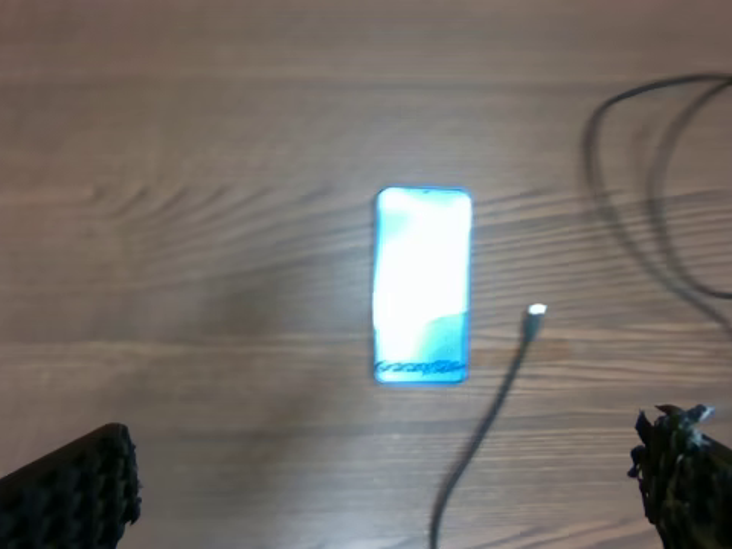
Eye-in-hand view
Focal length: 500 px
Operator: Looking at this frame, how far are the fingertips from the phone at (423, 250)? I need it in metres. A rough figure will do.
Robot: 0.31 m
